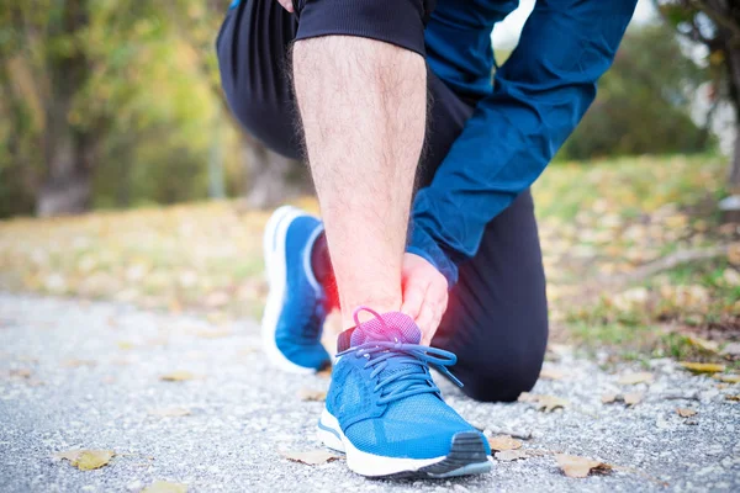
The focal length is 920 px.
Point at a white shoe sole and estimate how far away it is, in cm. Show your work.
Location: (407, 467)
Opposite edges: (318, 438), (490, 466)
Size in the image = sqrt((490 - 318)^2 + (466 - 438)^2) = 174 px
True size ≈ 15.9 cm
Distance from the camera = focal length * true size / size in the image = 920 * 15.9 / 174 = 84.1 cm
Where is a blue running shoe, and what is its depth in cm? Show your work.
Location: (396, 406)
Opposite edges: (345, 332), (445, 477)
Size in the image = sqrt((445 - 345)^2 + (477 - 332)^2) = 176 px
True size ≈ 16.9 cm
Distance from the camera = focal length * true size / size in the image = 920 * 16.9 / 176 = 88.3 cm
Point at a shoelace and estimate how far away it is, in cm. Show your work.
Location: (402, 359)
Opposite edges: (349, 348), (461, 386)
Size in the image = sqrt((461 - 349)^2 + (386 - 348)^2) = 118 px
True size ≈ 11.7 cm
Distance from the camera = focal length * true size / size in the image = 920 * 11.7 / 118 = 91.2 cm
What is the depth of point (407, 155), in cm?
93.3
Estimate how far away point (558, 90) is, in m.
1.103
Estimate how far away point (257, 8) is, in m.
1.109
